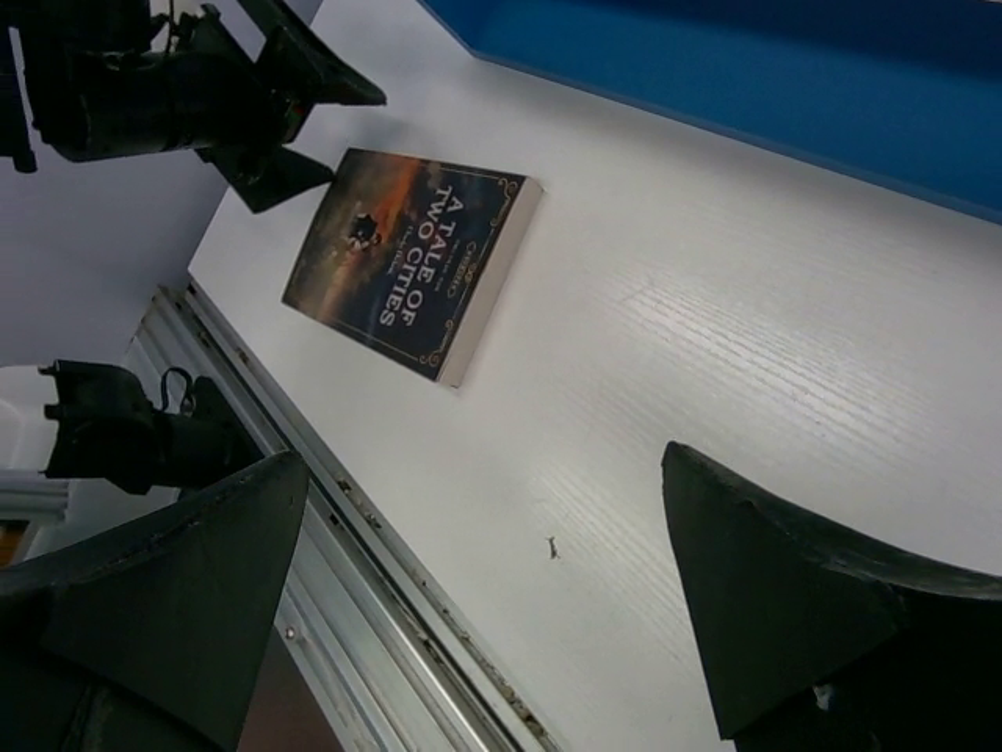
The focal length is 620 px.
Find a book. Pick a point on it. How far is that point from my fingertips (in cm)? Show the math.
Where the fingertips would meet: pixel (481, 460), depth ≈ 14.9 cm
Book: pixel (412, 243), depth ≈ 44.1 cm
Ahead = object depth − fingertip depth = 44.1 − 14.9 = 29.2 cm
Right of the fingertips ≈ -6.0 cm
Down from the fingertips ≈ -11.7 cm
Distance = √(ahead² + right² + down²) = √(29.2² + (-6.0)² + (-11.7)²) = 32.0 cm
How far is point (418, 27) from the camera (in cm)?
52.9
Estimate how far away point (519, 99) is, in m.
0.436
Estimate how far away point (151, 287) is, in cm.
72.2
